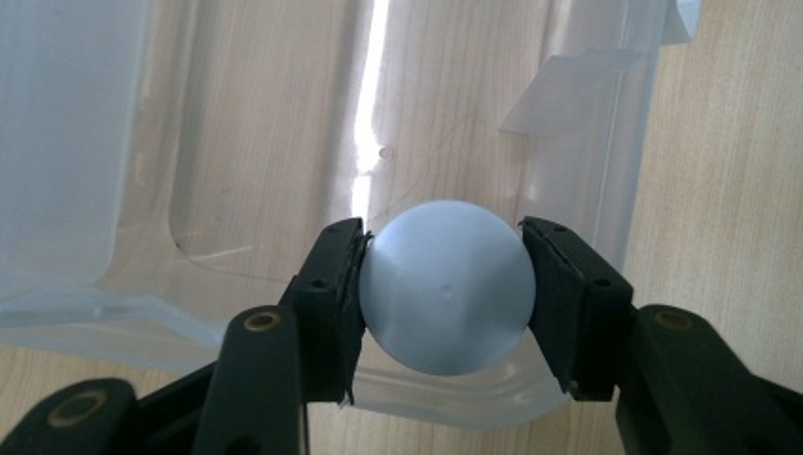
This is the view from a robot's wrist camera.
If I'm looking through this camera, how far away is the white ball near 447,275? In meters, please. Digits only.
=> 0.086
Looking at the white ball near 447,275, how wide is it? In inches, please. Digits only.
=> 1.5
